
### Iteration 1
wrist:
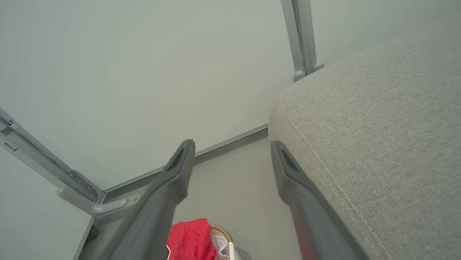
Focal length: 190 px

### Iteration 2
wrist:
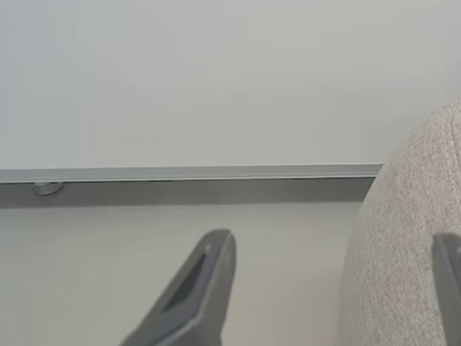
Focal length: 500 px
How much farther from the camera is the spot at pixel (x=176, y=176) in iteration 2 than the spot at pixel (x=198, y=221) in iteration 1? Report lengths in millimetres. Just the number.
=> 181
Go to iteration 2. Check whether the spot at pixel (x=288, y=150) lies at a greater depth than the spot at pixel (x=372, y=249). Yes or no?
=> yes

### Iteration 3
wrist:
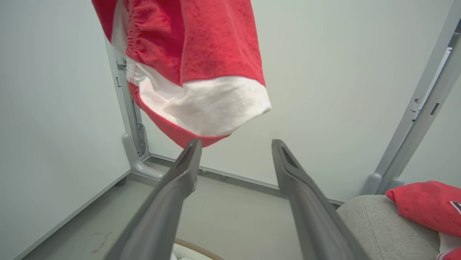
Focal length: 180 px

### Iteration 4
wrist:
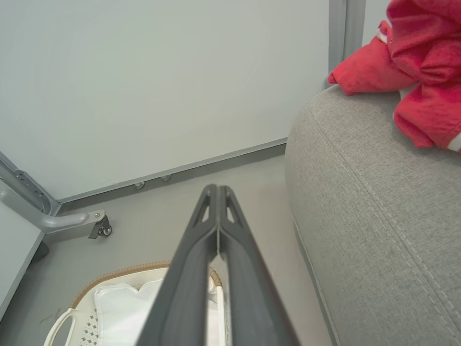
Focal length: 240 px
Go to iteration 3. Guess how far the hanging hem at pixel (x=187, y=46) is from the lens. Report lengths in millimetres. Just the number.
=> 109
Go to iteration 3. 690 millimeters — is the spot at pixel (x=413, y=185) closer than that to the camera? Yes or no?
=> yes

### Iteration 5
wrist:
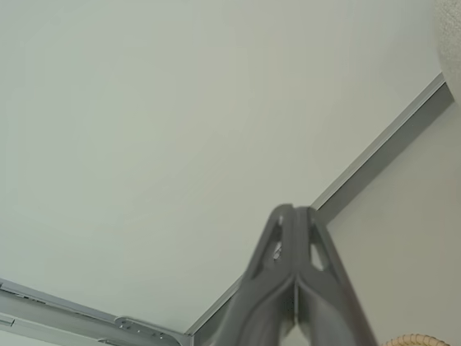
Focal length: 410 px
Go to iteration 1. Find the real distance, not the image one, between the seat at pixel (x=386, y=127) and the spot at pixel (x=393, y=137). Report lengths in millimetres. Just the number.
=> 17
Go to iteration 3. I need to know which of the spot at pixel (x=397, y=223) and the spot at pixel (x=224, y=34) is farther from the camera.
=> spot at pixel (x=397, y=223)
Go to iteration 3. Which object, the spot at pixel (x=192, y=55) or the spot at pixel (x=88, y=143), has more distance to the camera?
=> spot at pixel (x=88, y=143)
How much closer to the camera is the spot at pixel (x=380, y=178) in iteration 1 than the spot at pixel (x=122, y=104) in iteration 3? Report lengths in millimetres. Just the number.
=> 473
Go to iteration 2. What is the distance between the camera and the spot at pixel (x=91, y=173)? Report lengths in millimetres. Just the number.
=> 638
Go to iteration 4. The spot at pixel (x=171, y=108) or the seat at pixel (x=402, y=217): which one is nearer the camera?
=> seat at pixel (x=402, y=217)
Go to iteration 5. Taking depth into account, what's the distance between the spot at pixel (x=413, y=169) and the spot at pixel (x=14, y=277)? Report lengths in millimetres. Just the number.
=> 791
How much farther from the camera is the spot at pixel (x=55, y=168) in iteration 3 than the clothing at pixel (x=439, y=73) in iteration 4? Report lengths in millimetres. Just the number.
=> 298
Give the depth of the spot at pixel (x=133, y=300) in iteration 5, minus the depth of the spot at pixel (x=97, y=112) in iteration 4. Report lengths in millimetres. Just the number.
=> 288
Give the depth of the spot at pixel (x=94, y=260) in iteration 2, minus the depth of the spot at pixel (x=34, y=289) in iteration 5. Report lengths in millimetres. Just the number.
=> -228
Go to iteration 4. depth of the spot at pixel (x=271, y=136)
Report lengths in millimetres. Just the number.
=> 730
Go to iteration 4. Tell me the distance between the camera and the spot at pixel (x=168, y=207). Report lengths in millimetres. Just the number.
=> 754
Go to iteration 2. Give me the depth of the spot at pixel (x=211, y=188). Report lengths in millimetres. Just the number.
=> 705
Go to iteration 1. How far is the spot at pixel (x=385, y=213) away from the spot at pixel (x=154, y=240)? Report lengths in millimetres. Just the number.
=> 215
